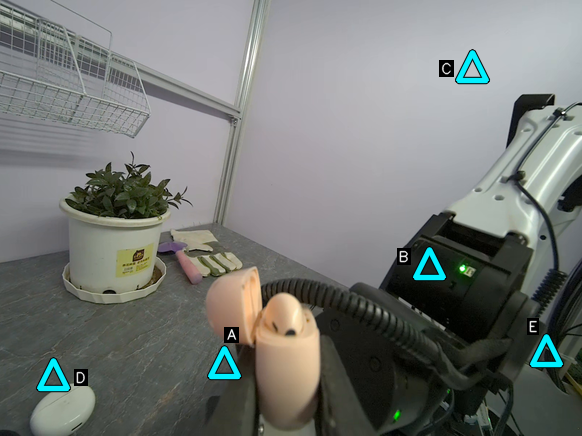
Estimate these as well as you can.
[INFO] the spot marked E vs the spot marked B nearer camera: The spot marked B
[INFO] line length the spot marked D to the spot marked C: 961 millimeters
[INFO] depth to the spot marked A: 367 millimeters
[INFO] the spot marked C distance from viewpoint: 619 millimeters
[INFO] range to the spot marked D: 281 millimeters
